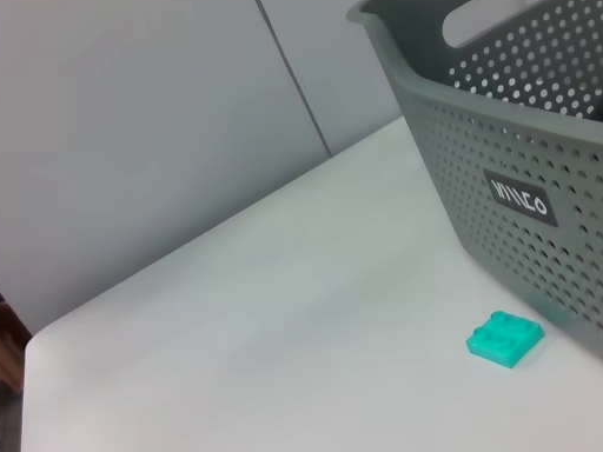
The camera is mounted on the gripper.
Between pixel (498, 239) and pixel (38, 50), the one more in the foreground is pixel (498, 239).
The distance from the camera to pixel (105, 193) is 74 cm.
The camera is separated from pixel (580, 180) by 29 cm.
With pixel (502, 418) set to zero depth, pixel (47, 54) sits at 30 cm.
